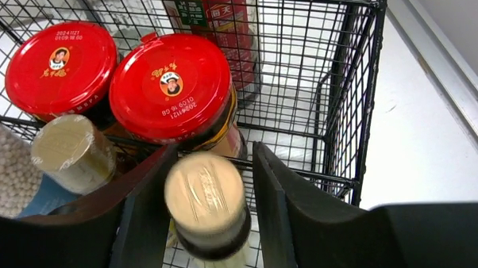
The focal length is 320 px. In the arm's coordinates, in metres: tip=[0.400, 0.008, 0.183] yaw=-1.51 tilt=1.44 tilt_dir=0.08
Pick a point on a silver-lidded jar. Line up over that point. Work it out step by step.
Silver-lidded jar: at (71, 151)
Going straight down, the gripper lands at: (246, 225)
Offset right in the picture ≈ -0.056 m
Offset up in the picture ≈ -0.009 m, ignoring height (the point only appears above the landing spot because of the viewpoint)
Picture right, in the arm's axes = (cos(yaw), sin(yaw)) = (cos(-1.51), sin(-1.51)) = (0.061, -0.998)
Picture up, in the arm's axes = (-sin(yaw), cos(yaw)) = (0.998, 0.061)
Move = offset right × picture right + offset up × picture up = -0.056 × (0.061, -0.998) + (-0.009) × (0.998, 0.061) = (-0.012, 0.055) m
Target = tip + move = (0.400, 0.008) + (-0.012, 0.055) = (0.388, 0.063) m
Length of the move = √((-0.012)² + 0.055²) = 0.056 m
Already lined up (within 0.02 m)? 0.056 ≥ 0.02, so no
